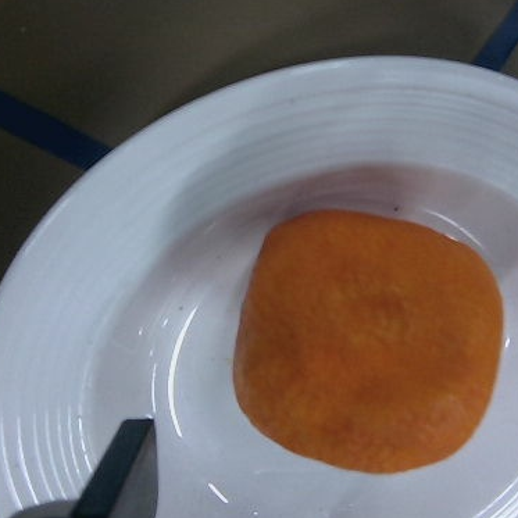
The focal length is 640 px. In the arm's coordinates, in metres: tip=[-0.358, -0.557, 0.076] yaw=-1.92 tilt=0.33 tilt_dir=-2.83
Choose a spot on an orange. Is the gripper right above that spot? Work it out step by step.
Orange: pixel (371, 328)
Where the gripper would land: (329, 394)
Offset right in the picture ≈ 0.013 m
Offset up in the picture ≈ 0.016 m
Picture right, in the arm's axes = (cos(yaw), sin(yaw)) = (cos(-1.92), sin(-1.92)) = (-0.342, -0.940)
Picture up, in the arm's axes = (-sin(yaw), cos(yaw)) = (0.940, -0.342)
Move = offset right * picture right + offset up * picture up = 0.013 * (-0.342, -0.940) + 0.016 * (0.940, -0.342) = (0.011, -0.018) m
Goal = tip + move = (-0.358, -0.557) + (0.011, -0.018) = (-0.347, -0.575) m
Distance to move = sqrt(0.011^2 + (-0.018)^2) = 0.021 m
Lined up (within 0.02 m)? 0.021 >= 0.02, so no
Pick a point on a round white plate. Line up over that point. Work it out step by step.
Round white plate: pixel (113, 321)
Where the gripper would land: (329, 394)
Offset right in the picture ≈ -0.058 m
Offset up in the picture ≈ 0.012 m
Picture right, in the arm's axes = (cos(yaw), sin(yaw)) = (cos(-1.92), sin(-1.92)) = (-0.342, -0.940)
Picture up, in the arm's axes = (-sin(yaw), cos(yaw)) = (0.940, -0.342)
Move = offset right * picture right + offset up * picture up = -0.058 * (-0.342, -0.940) + 0.012 * (0.940, -0.342) = (0.031, 0.050) m
Goal = tip + move = (-0.358, -0.557) + (0.031, 0.050) = (-0.327, -0.507) m
Distance to move = sqrt(0.031^2 + 0.050^2) = 0.059 m
Already lined up (within 0.02 m)? 0.059 >= 0.02, so no
